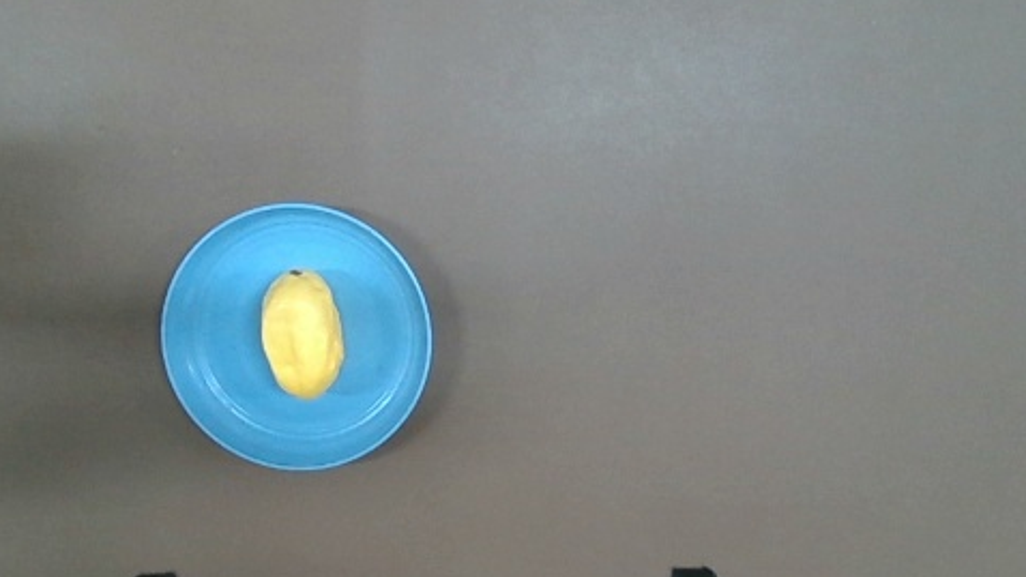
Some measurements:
- narrower than 0.3 m, the plate? (Y/N)
- Y
